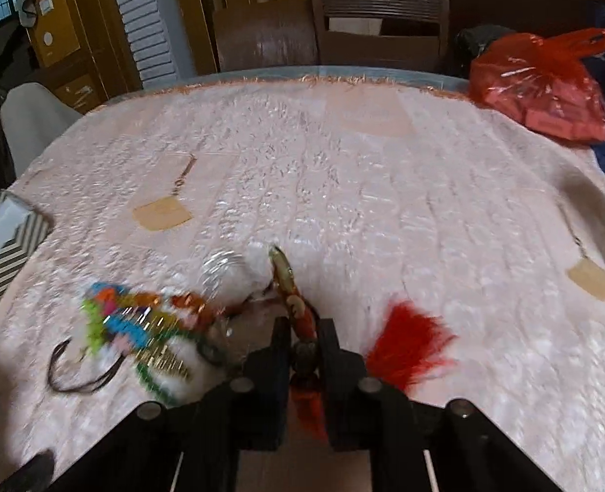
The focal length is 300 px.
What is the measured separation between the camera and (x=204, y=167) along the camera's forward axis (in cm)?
28.9

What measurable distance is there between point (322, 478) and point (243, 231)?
0.571ft

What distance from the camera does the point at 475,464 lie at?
4.2cm

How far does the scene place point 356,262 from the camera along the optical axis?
195 millimetres

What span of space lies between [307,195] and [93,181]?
283mm

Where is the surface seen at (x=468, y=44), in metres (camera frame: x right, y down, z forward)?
(0.377, -0.456, 0.487)

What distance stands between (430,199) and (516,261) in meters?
0.09

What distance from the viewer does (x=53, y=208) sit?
0.946ft

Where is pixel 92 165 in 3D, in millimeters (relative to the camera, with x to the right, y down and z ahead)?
(-299, -115, 341)

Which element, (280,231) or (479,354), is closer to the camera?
(479,354)

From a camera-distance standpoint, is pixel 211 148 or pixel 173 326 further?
pixel 211 148

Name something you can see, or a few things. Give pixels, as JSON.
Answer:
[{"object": "red tasselled ornament", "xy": [295, 307]}]

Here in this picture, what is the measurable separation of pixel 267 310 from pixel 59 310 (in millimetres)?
183

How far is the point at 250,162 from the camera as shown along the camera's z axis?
283mm

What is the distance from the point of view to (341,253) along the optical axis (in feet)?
0.66

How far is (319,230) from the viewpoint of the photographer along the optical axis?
0.22 meters

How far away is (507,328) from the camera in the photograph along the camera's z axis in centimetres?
14.9

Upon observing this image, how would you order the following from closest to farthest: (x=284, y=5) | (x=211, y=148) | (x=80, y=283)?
(x=80, y=283), (x=211, y=148), (x=284, y=5)
